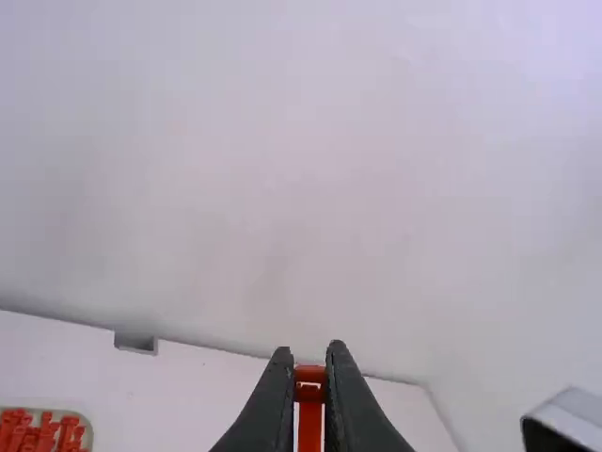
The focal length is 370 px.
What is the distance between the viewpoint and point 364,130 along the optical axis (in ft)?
1.63

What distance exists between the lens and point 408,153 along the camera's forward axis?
54.1 centimetres

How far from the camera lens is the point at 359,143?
50.6 cm

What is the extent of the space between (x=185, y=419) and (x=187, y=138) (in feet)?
1.26

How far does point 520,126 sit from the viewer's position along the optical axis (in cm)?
57.5

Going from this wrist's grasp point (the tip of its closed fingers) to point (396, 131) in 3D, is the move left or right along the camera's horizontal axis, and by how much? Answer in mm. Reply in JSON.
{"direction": "right", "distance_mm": 121}

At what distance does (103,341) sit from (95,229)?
17.1cm

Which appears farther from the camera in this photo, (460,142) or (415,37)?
(460,142)

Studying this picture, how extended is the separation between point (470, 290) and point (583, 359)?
27.7cm

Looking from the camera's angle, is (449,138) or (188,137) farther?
(449,138)

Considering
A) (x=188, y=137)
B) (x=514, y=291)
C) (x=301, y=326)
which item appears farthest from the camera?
(x=514, y=291)

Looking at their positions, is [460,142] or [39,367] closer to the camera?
[39,367]

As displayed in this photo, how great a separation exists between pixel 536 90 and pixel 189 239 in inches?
21.80

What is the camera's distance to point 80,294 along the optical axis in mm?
511

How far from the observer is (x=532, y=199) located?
699 mm

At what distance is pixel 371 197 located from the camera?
0.57 m

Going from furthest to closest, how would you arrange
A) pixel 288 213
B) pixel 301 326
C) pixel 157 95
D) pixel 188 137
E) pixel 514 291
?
1. pixel 514 291
2. pixel 301 326
3. pixel 288 213
4. pixel 188 137
5. pixel 157 95

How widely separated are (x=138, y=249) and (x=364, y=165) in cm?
33.6

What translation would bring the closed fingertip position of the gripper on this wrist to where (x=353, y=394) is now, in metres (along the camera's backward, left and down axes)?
(0.028, -0.008, -0.005)

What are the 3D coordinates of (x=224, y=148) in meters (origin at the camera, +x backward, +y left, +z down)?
(-0.453, 0.105, -0.100)

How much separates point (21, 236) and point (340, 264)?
0.45 metres

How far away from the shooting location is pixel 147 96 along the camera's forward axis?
0.39 metres

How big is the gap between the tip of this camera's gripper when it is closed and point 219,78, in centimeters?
38.0

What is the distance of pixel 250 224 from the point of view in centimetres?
53.4

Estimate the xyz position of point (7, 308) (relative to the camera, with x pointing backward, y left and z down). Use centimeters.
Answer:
(-48.5, 40.2, 10.5)

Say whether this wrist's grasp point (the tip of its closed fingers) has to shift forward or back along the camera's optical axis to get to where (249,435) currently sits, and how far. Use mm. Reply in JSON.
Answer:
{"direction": "back", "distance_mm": 40}

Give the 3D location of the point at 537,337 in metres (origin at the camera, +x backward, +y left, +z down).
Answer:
(-0.872, -0.547, 0.259)
